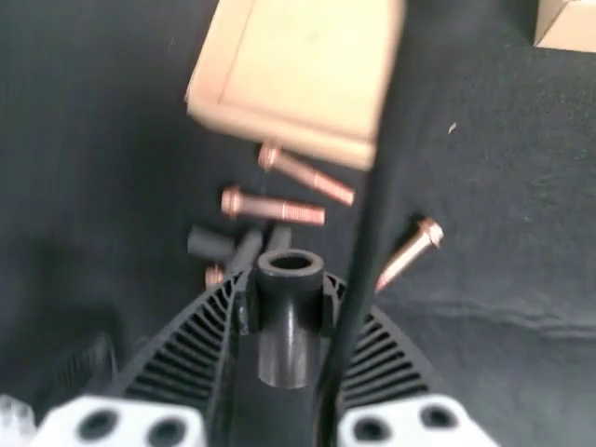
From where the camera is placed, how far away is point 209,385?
84 mm

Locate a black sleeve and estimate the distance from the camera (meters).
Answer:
(285,321), 0.115 meters

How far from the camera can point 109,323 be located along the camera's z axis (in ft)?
1.060

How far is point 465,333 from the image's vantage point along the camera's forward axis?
0.282 meters

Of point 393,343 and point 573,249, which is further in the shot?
point 573,249

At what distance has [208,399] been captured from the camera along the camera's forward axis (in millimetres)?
80

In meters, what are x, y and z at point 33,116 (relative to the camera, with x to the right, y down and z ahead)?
(-0.233, -0.090, 0.355)

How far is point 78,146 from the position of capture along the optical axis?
13.58 inches

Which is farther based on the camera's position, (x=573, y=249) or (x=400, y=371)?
(x=573, y=249)

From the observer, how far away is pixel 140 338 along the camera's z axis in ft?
1.042

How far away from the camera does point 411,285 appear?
0.291 metres

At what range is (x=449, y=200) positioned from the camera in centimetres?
29.3

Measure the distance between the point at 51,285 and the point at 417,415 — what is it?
0.344 meters

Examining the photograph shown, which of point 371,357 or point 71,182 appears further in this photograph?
point 71,182

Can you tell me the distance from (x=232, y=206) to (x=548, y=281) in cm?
22.2

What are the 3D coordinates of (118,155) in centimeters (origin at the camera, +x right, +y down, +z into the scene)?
(-15.3, -5.5, 33.8)

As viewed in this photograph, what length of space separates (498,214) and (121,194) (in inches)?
11.10

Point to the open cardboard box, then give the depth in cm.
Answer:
(213, 97), 30.8 cm

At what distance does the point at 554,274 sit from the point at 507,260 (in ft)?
0.100
